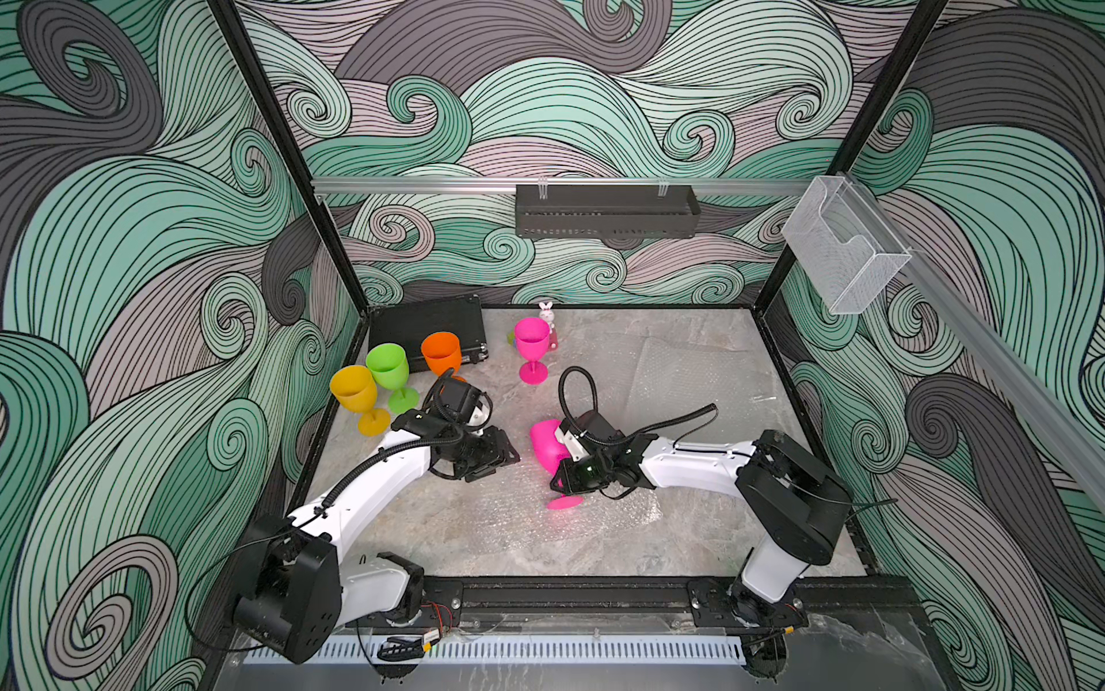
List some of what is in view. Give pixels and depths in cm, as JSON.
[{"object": "yellow wine glass wrapped", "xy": [354, 386], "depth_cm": 86.1}, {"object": "black hard case", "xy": [399, 323], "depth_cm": 126.2}, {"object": "black front mounting rail", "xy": [886, 596], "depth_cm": 74.4}, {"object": "white slotted cable duct", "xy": [451, 650], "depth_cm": 70.7}, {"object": "small bunny figurine", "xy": [545, 312], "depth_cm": 112.0}]
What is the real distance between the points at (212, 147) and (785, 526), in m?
1.022
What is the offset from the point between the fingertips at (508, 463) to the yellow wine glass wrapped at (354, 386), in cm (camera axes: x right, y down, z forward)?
-32.1, -14.7, 4.1
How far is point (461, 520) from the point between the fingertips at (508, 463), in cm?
15.8
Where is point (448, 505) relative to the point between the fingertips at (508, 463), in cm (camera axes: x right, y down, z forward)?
-12.9, 10.0, 4.7
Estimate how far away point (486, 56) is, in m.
0.793
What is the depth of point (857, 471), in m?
0.904
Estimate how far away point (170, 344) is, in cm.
63.2
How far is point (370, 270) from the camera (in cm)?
119.0
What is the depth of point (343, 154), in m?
0.930
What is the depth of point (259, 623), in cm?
40.9
